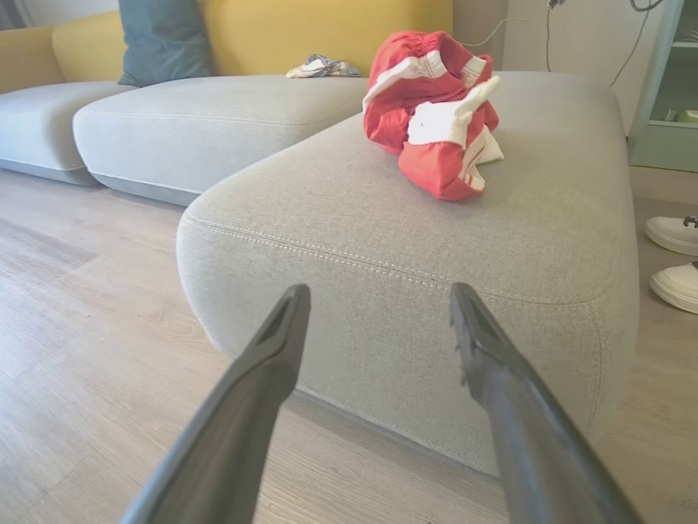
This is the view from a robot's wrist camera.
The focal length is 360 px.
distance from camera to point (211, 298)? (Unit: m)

0.490 m.

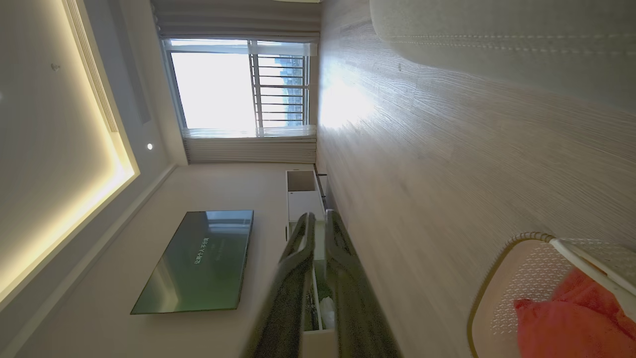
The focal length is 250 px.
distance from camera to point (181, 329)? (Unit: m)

1.634 m.

